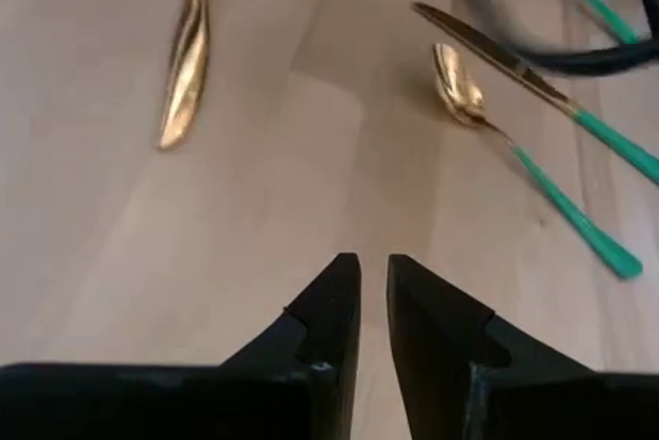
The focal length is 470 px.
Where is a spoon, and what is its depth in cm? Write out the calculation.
Pixel: (461, 94)
Endpoints: (434, 61), (625, 279)
Apparent size = sqrt((625 - 434)**2 + (279 - 61)**2) = 290 px
Real size ~ 16.3 cm
Depth = focal length * real size / apparent size = 470 * 16.3 / 290 = 26.4 cm
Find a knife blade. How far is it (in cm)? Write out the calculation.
Pixel: (474, 38)
Endpoints: (419, 3), (573, 106)
Apparent size = sqrt((573 - 419)**2 + (106 - 3)**2) = 185 px
Real size ~ 12.6 cm
Depth = focal length * real size / apparent size = 470 * 12.6 / 185 = 32.0 cm
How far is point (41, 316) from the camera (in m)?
0.172
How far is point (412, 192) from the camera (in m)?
0.246
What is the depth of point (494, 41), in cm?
33.2
